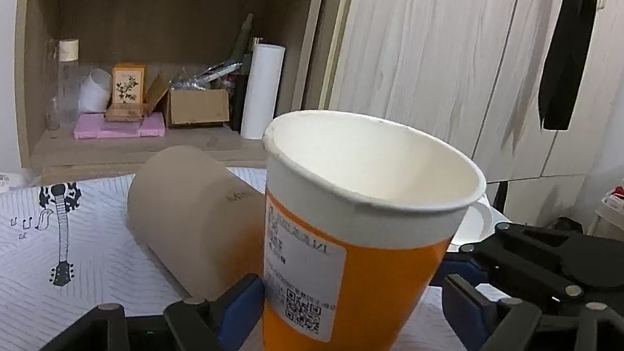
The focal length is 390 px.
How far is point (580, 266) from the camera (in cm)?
15.2
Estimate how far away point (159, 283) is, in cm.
22.3
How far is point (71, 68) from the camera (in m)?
0.56
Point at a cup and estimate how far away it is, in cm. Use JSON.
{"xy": [366, 198], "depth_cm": 10.4}
